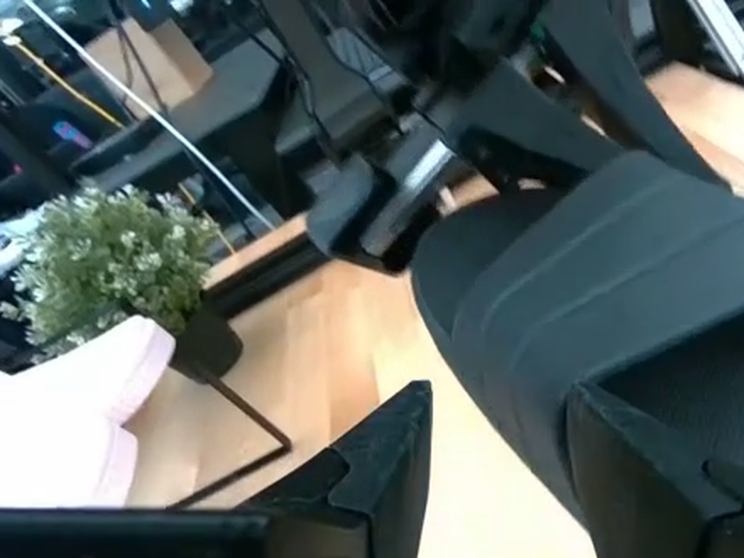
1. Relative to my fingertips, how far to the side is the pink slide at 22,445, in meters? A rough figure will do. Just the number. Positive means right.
-0.23
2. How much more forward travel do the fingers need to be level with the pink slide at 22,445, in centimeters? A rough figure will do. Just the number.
14
